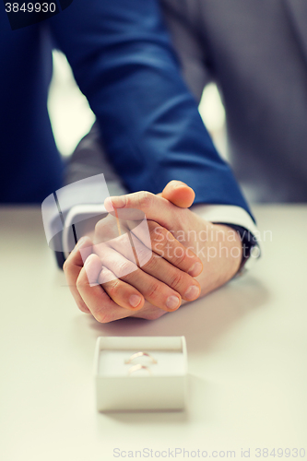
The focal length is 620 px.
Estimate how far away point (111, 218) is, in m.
0.460
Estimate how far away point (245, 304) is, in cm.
53.3
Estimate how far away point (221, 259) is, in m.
0.545
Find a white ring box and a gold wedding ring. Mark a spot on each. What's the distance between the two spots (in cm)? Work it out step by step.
White ring box: pixel (139, 379), depth: about 40.7 cm
Gold wedding ring: pixel (140, 355), depth: about 43.9 cm
Difference across the image: about 0.9 cm
Depth difference = 43.9 - 40.7 = 3.2 cm
Straight-line distance = sqrt(difference across the image^2 + depth difference^2) = sqrt(0.9^2 + 3.2^2) = 3.3 cm
